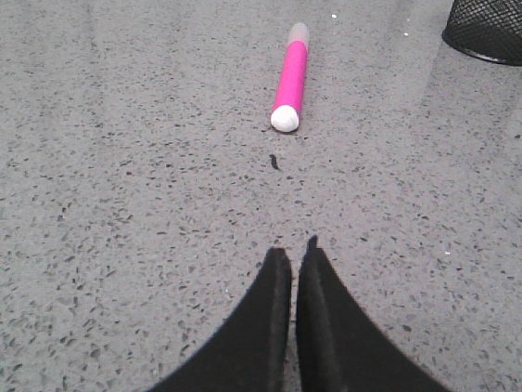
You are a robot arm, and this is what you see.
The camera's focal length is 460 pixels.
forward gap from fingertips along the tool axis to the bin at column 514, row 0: 25.1cm
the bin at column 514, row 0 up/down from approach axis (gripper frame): Up 5.6cm
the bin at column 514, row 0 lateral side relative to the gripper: Right
